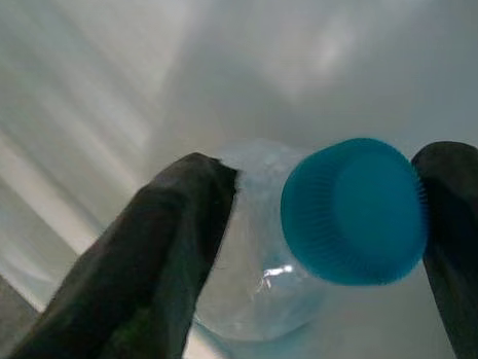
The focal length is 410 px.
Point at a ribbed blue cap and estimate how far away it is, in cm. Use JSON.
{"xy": [354, 201], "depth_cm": 7.8}
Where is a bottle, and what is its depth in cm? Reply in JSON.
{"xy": [335, 215], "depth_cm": 7.7}
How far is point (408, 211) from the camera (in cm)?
7.9
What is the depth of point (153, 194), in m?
0.072
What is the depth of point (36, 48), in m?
0.212
